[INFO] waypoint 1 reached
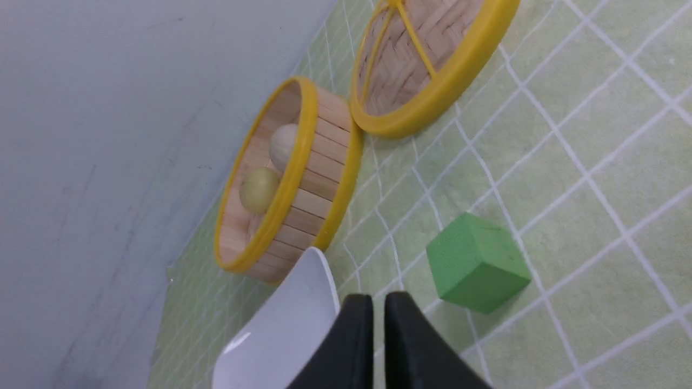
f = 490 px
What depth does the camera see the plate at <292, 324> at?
42.7 cm

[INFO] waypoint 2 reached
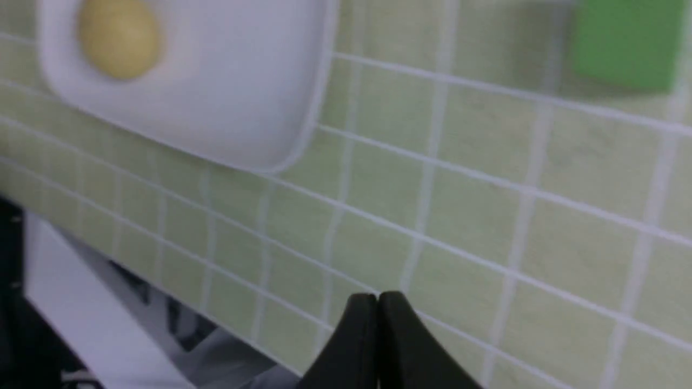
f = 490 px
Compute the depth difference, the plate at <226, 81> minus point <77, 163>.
-9.3 cm

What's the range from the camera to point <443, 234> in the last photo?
26.0 cm

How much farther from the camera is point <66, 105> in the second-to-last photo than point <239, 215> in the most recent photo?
38.6 cm

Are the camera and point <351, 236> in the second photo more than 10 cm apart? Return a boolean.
True

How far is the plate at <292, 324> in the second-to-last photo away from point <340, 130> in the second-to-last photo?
17.6 cm

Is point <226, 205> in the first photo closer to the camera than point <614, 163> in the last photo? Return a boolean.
False

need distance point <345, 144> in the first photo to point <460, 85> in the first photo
12.8 cm

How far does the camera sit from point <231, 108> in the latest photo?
30.1 cm

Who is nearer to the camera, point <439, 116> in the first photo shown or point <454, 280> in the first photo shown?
Point <454, 280> in the first photo shown

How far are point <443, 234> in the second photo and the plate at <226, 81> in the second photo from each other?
15.9 cm

